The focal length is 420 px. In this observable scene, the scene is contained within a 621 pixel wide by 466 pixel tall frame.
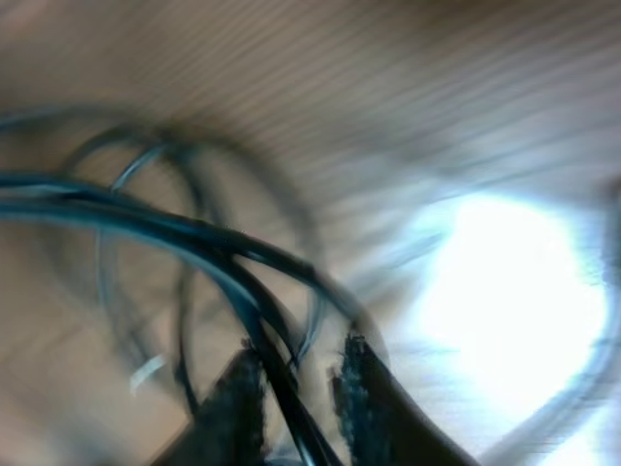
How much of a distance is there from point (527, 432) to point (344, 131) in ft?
0.555

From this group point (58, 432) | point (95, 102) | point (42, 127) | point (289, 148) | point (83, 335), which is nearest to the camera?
point (289, 148)

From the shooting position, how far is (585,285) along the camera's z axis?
0.550 feet

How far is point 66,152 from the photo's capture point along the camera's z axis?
251 millimetres

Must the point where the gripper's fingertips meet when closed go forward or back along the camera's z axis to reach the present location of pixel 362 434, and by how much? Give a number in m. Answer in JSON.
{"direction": "back", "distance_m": 0.032}

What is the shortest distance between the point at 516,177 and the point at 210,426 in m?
0.142

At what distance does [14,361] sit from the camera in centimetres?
41.7

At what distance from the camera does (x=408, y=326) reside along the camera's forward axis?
20.8 cm

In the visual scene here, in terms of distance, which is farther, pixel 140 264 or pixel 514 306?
pixel 140 264

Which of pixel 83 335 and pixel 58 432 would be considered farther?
pixel 58 432

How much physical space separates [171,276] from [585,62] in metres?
0.231

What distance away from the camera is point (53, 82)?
9.07 inches

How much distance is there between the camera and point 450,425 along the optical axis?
0.735ft

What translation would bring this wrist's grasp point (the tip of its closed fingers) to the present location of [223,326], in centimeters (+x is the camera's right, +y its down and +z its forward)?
(-5.1, 2.5, 16.8)

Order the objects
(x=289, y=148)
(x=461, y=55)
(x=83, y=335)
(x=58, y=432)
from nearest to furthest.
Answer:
(x=461, y=55), (x=289, y=148), (x=83, y=335), (x=58, y=432)

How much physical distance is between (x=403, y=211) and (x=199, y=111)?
0.352 feet

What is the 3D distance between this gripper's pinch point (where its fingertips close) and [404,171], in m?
0.109

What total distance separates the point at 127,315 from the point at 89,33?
188 millimetres

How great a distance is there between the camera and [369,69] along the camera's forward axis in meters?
0.163

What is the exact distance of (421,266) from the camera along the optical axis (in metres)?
0.191

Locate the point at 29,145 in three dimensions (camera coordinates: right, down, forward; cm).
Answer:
(-18.3, -5.7, 26.2)

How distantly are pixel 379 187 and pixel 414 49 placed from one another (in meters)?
0.056

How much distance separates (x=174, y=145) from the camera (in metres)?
0.216

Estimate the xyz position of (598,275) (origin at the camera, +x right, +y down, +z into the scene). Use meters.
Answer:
(0.110, 0.016, 0.164)

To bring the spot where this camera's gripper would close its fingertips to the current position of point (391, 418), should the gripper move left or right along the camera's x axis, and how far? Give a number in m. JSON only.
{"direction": "right", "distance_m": 0.017}

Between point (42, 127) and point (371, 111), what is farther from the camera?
point (42, 127)

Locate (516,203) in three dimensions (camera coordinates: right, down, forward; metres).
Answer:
(0.079, -0.011, 0.164)
